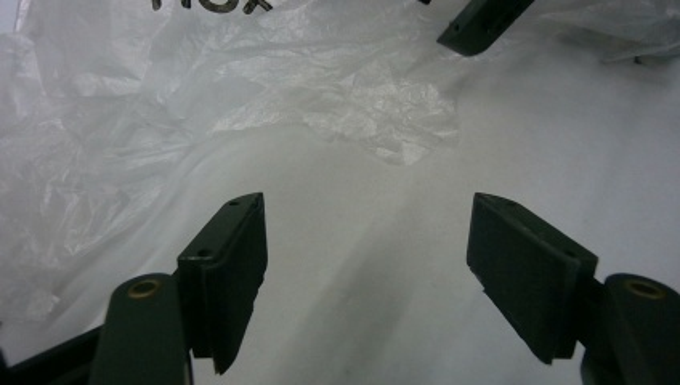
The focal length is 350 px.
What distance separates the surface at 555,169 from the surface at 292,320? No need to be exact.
5 in.
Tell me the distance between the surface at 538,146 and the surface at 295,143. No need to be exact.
5 in.
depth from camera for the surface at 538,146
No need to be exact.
6 in.
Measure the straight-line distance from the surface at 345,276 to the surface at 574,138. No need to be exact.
5 in.
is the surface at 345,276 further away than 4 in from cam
Yes.
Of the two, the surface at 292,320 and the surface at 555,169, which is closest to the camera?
The surface at 292,320.
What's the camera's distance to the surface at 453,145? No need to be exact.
7 in.
